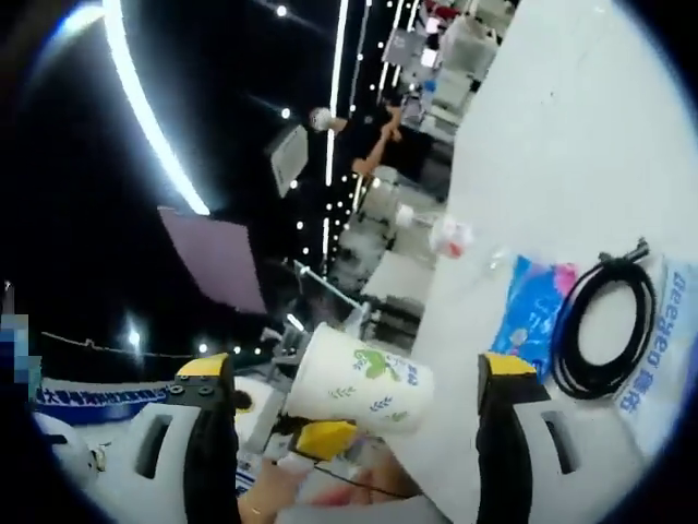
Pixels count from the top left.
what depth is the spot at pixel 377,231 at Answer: 515.7 cm
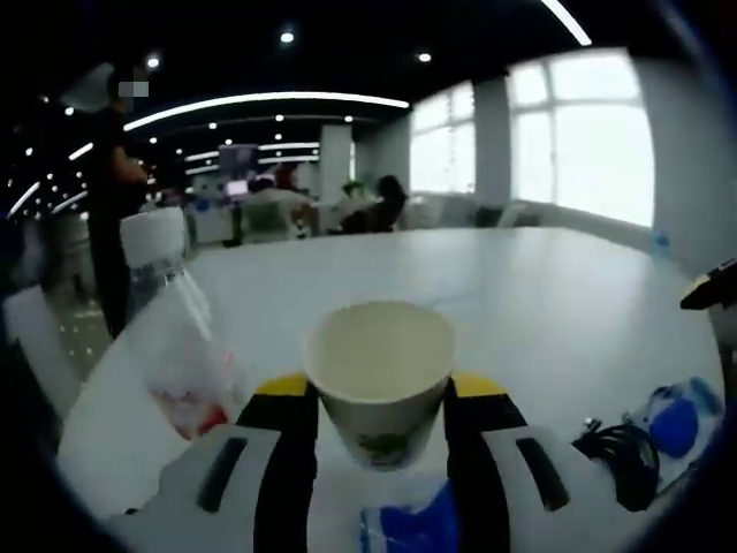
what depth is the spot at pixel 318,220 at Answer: 283.1 cm
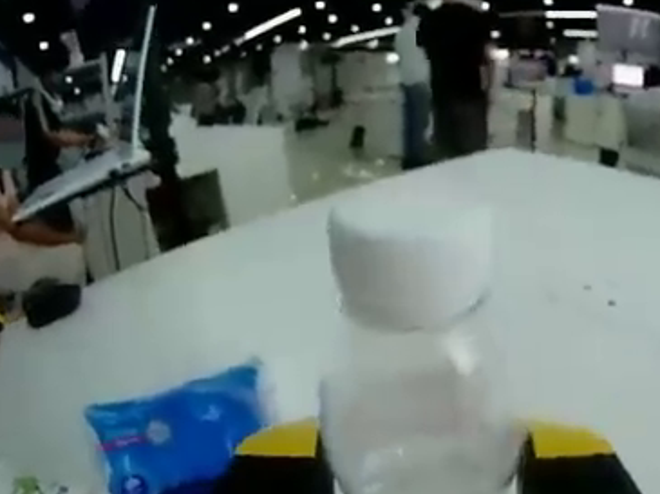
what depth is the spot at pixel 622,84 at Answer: 208.6 cm
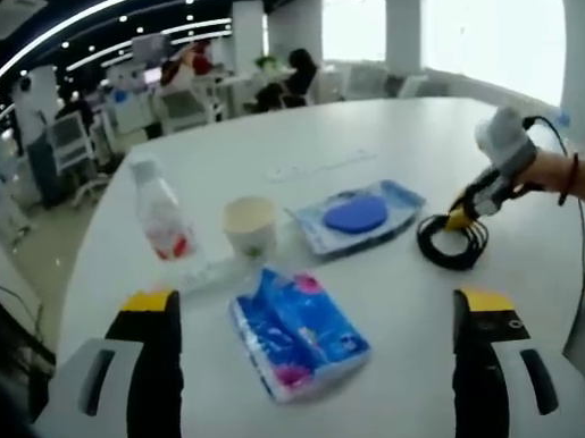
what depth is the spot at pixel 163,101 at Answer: 171.0 cm
